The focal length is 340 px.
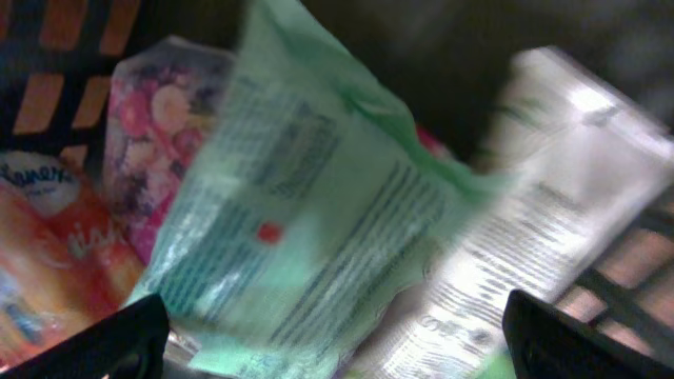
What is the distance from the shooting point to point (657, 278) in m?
0.130

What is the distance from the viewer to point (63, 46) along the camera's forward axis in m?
0.131

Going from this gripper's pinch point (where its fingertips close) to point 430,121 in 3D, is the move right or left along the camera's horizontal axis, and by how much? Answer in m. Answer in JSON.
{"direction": "right", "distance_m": 0.044}

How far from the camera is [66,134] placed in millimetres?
155

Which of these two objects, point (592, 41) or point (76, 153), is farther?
point (76, 153)

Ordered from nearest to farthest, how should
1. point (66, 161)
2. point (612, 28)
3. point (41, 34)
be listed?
point (41, 34)
point (612, 28)
point (66, 161)

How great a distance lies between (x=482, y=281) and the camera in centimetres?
14.0

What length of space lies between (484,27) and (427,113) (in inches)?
1.69

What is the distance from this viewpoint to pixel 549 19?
0.144 meters

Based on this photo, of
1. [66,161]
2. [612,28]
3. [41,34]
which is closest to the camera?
[41,34]

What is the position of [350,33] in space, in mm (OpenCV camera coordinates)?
(5, -71, 153)

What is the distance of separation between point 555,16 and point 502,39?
0.022 meters

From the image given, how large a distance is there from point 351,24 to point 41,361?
0.151 meters

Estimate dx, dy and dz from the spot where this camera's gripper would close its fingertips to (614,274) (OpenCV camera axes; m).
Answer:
(0.115, 0.001, 0.044)

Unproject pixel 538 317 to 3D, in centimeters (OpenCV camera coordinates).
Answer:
(4.7, 3.0, 7.9)

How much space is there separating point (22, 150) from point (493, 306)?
208mm

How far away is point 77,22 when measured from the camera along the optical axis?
13.0cm

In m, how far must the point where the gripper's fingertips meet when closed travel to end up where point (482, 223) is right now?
0.075

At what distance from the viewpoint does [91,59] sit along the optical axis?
14.4 centimetres

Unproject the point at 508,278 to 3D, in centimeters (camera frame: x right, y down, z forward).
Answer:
(6.9, 3.6, 13.9)

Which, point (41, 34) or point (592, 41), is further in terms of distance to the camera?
point (592, 41)

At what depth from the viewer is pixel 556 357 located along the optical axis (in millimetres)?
71

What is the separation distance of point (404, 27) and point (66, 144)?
16.5 cm

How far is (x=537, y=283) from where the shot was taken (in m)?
0.140

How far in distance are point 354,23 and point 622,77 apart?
0.119 metres
